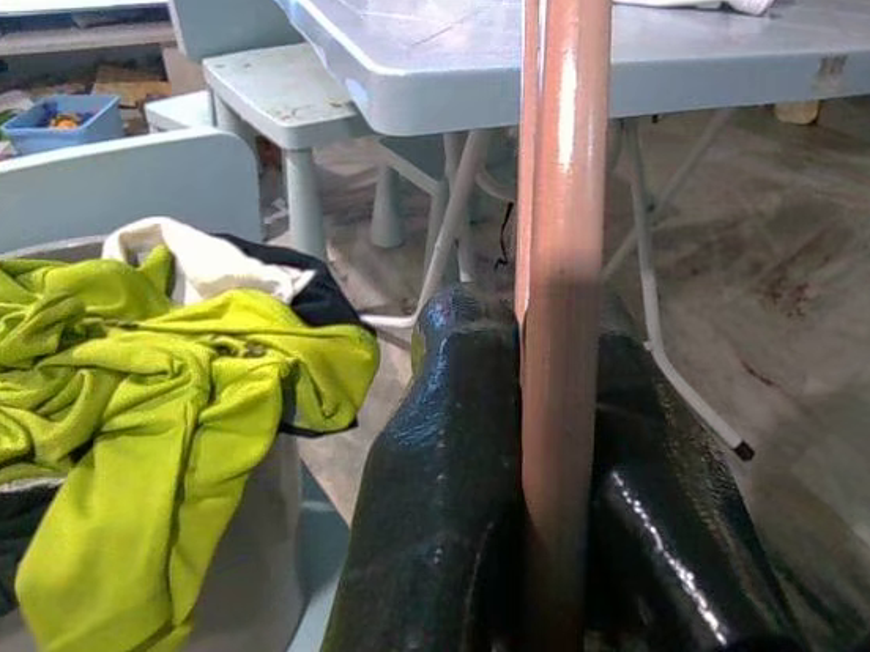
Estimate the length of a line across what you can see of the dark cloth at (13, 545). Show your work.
True span ≈ 5.3 cm
Edge pixels: (13, 492), (13, 608)
Span in the image = 608 − 492 = 116 px
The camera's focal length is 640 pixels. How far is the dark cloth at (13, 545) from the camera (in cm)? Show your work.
Distance from the camera = focal length × true span ÷ span in the image = 640 × 5.3 ÷ 116 = 29.2 cm
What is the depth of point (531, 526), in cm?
5.8
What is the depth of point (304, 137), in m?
1.13
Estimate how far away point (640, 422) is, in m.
0.06
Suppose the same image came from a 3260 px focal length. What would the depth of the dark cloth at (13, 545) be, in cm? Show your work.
Distance from the camera = focal length × true span ÷ span in the image = 3260 × 5.3 ÷ 116 = 148.9 cm
